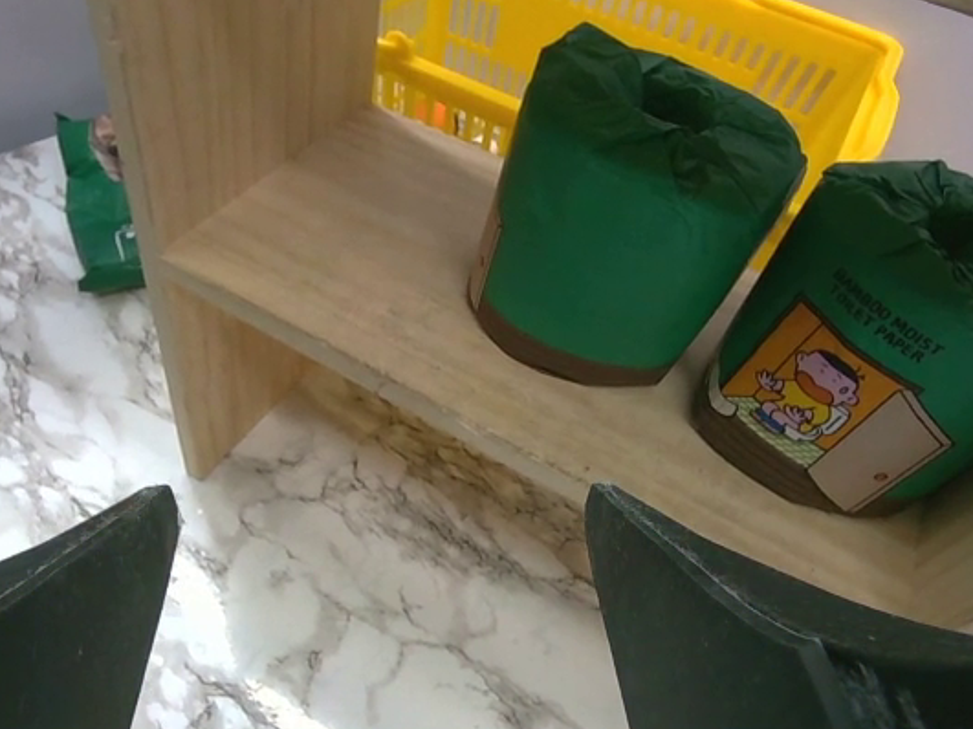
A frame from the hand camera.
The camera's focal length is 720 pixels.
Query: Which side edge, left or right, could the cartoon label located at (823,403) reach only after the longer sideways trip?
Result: left
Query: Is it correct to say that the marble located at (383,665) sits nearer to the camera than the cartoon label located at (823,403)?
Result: no
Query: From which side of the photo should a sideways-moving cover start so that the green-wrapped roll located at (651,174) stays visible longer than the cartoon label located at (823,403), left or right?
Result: right
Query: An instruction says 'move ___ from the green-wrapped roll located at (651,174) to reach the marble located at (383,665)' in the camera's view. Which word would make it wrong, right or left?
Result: right
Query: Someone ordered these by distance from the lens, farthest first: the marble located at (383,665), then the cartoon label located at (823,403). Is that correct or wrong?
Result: correct
